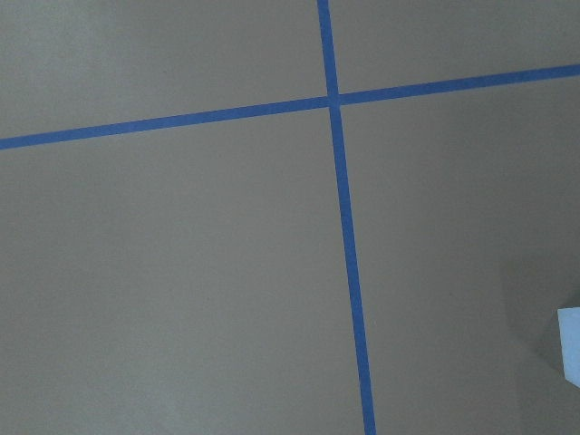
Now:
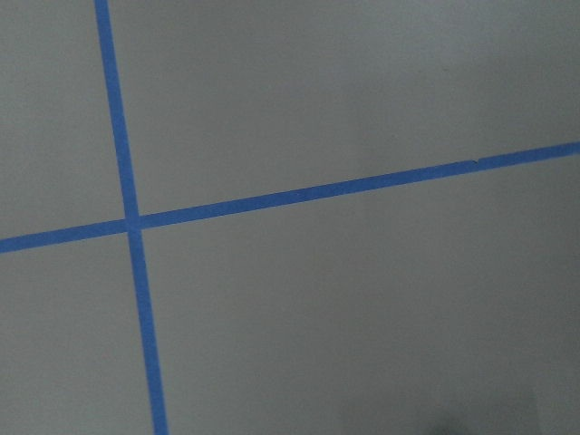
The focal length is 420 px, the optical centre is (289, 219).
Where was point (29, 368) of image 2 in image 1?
[249, 210]
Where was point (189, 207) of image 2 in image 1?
[380, 88]
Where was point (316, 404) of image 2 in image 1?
[476, 259]
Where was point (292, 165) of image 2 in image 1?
[471, 55]
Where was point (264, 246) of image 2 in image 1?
[441, 125]
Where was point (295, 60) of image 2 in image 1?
out of view
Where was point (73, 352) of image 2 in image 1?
[283, 201]
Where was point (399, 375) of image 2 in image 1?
[551, 242]
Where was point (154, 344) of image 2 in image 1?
[346, 199]
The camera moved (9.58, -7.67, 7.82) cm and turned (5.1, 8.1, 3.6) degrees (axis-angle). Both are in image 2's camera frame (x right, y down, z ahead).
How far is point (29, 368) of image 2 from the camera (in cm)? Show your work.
In image 1: (249, 210)
Lens distortion: small
With the camera's turn undone = (249, 210) rotated by (-5.1, -8.1, -3.6) degrees = (188, 252)
Disparity in x = 188 − 29 = 159 px
Pixels from centre = 188 − 289 = -101 px
Depth = (focal length × move right − pixels from centre × move ahead) ÷ disparity = (420 × 9.58 − (-101) × 7.82) ÷ 159 = (4023.6 − (-789.82)) ÷ 159 = 4813.42 ÷ 159 = 30.3 cm
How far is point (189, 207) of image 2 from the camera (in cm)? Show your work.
In image 1: (380, 88)
Lens distortion: small
With the camera's turn undone = (380, 88) rotated by (-5.1, -8.1, -3.6) degrees = (311, 127)
Disparity in x = 311 − 189 = 122 px
Pixels from centre = 311 − 289 = 22 px
Depth = (focal length × move right − pixels from centre × move ahead) ÷ disparity = (420 × 9.58 − 22 × 7.82) ÷ 122 = (4023.6 − 172.04) ÷ 122 = 3851.56 ÷ 122 = 31.6 cm
